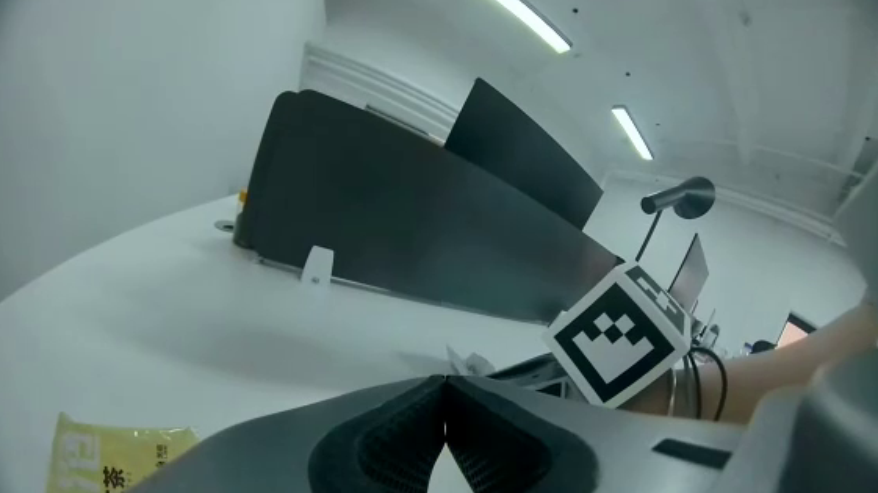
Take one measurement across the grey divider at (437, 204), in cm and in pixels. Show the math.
Actual size ≈ 23.6 cm
Endpoints: (409, 294), (453, 155)
Apparent size = √((453 - 409)² + (294 - 155)²) = 146 px
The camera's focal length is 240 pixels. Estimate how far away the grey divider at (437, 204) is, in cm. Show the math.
Distance from the camera = focal length × actual size / apparent size = 240 × 23.6 / 146 = 38.8 cm
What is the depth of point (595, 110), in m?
2.96
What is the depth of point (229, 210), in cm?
43.2
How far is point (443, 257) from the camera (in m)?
0.40
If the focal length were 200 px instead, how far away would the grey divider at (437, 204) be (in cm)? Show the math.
Distance from the camera = focal length × actual size / apparent size = 200 × 23.6 / 146 = 32.3 cm
